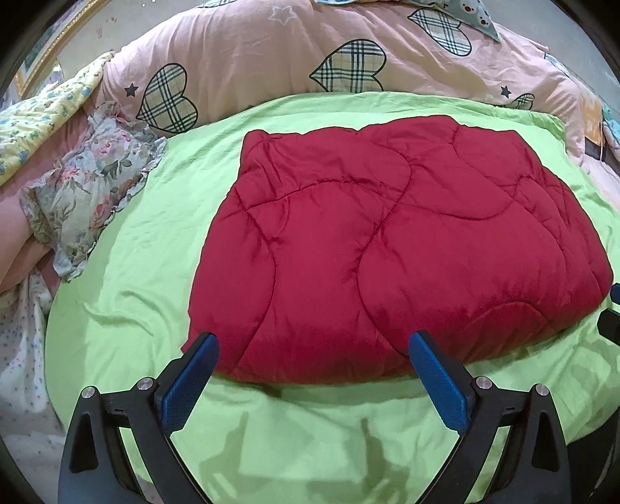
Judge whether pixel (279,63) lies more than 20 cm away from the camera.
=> Yes.
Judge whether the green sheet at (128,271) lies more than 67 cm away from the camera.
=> No.
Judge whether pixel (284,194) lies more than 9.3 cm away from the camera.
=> Yes.
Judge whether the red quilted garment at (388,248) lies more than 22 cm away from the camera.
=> No.
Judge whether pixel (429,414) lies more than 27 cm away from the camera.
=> No.
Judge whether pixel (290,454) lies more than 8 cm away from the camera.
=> Yes.
